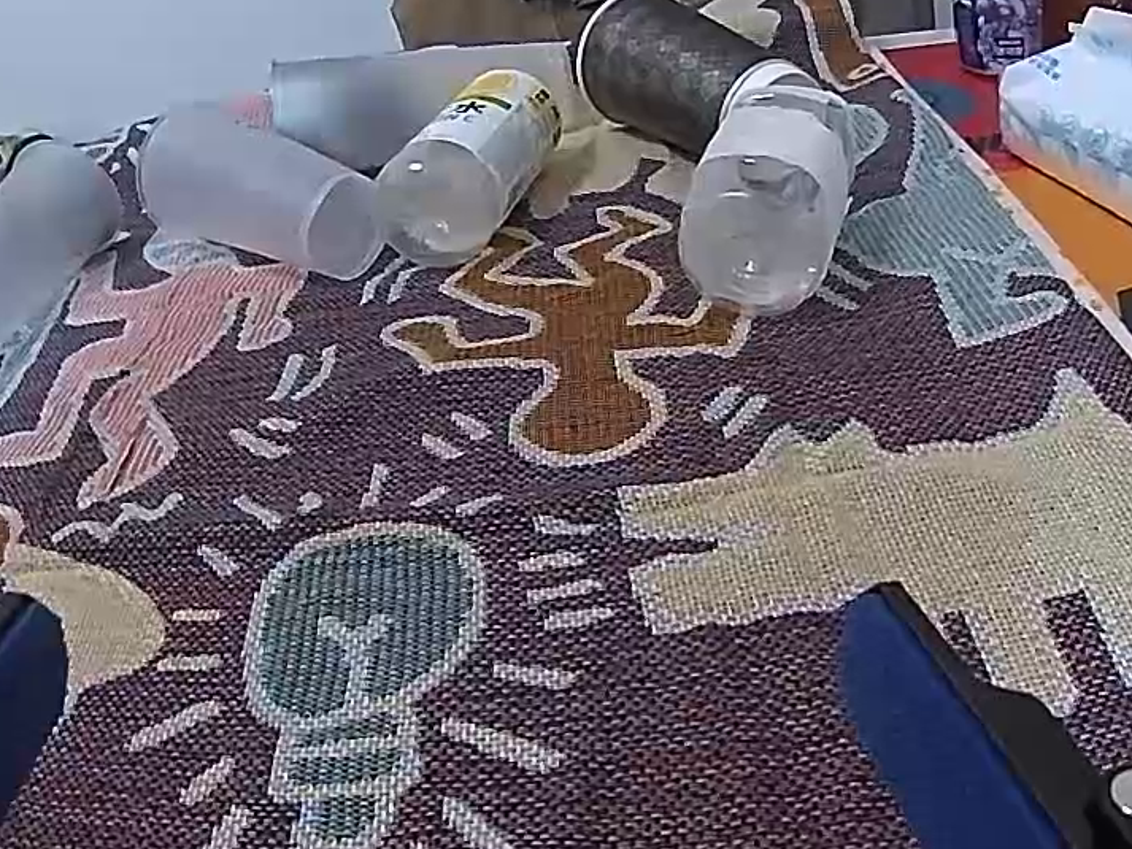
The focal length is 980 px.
Is more or less of the frosted plastic cup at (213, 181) found on the photo's right half than on its left half? less
To hide the frosted plastic cup, which half of the photo should you cover, the right or left? left
